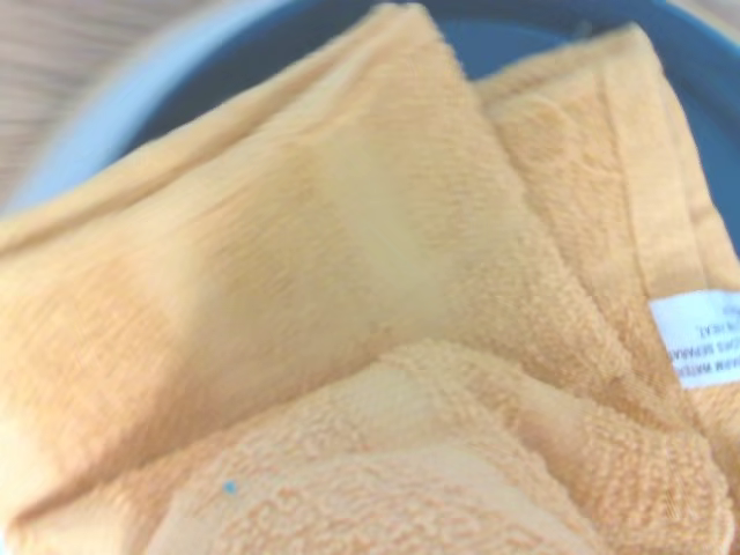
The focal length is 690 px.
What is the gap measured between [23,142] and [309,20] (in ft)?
0.30

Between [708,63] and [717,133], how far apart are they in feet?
0.07

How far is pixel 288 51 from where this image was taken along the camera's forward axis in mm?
202

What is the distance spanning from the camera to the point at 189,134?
182 millimetres

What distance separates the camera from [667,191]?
0.649ft

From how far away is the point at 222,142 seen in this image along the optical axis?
0.602 ft

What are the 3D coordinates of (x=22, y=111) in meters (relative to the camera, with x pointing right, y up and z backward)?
(-0.106, 0.051, -0.208)

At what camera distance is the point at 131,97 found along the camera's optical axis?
0.632ft

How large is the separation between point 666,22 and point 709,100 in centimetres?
2.6

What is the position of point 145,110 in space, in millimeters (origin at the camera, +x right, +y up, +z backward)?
(-64, 47, -191)

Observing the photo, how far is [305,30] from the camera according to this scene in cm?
20.1

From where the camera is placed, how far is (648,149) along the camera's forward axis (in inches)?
7.82

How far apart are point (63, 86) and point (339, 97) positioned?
0.09m

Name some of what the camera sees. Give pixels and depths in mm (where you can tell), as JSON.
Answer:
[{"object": "towel", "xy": [348, 301]}, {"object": "blue plate", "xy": [544, 21], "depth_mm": 210}]

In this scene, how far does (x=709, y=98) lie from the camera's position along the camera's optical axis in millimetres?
210
